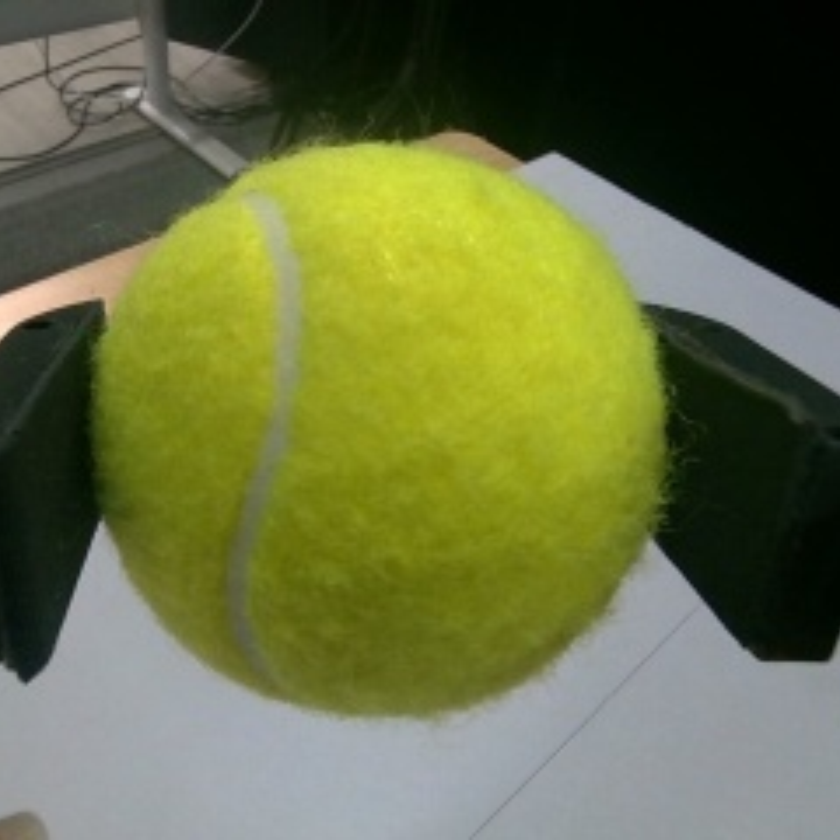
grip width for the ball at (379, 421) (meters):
0.068
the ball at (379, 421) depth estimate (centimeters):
7.5
